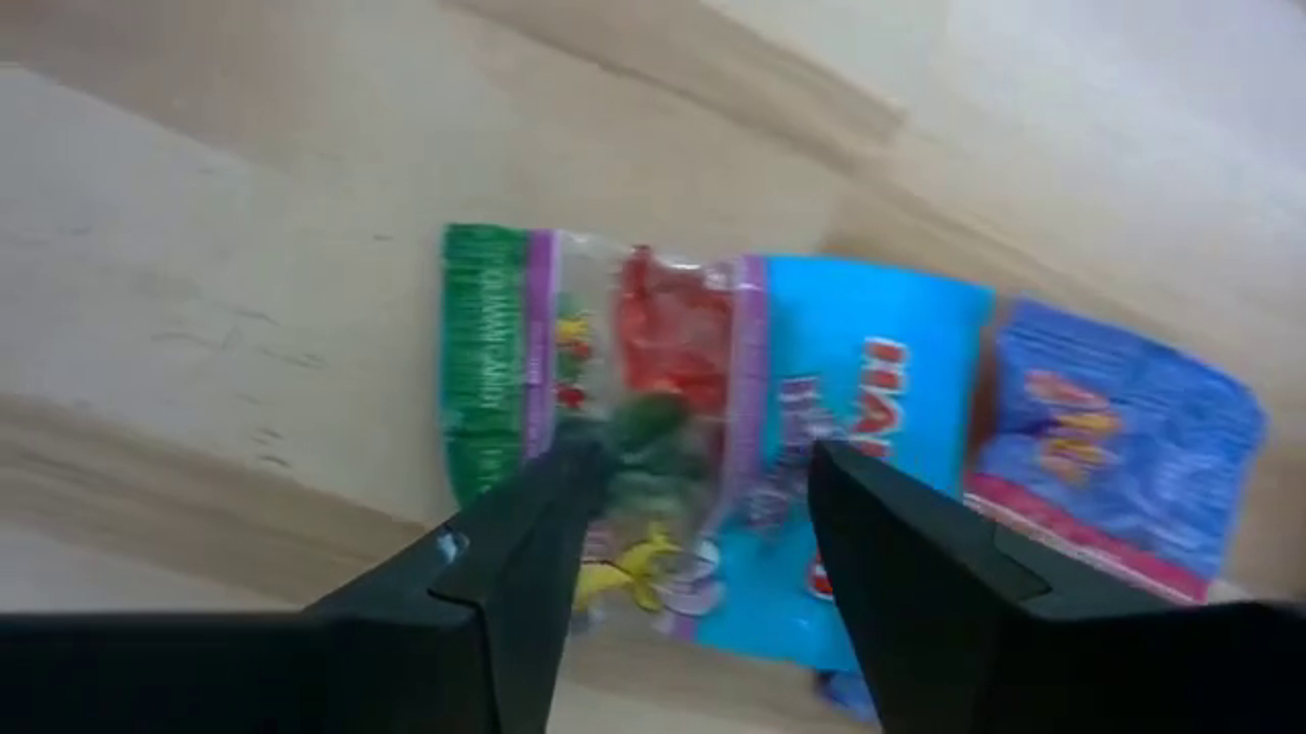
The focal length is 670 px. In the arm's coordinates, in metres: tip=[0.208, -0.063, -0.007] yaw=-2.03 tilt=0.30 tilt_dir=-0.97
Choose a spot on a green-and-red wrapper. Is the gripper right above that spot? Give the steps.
Green-and-red wrapper: at (611, 416)
Where the gripper would land: (711, 474)
Gap right in the picture ≈ -0.017 m
Gap up in the picture ≈ 0.009 m
Picture right, in the arm's axes = (cos(yaw), sin(yaw)) = (cos(-2.03), sin(-2.03)) = (-0.443, -0.896)
Picture up, in the arm's axes = (-sin(yaw), cos(yaw)) = (0.896, -0.443)
Move = gap right × picture right + gap up × picture up = -0.017 × (-0.443, -0.896) + 0.009 × (0.896, -0.443) = (0.016, 0.011) m
Goal = tip + move = (0.208, -0.063) + (0.016, 0.011) = (0.224, -0.052) m
Distance to move = √(0.016² + 0.011²) = 0.019 m
Lined up (within 0.02 m)? 0.019 < 0.02, so yes
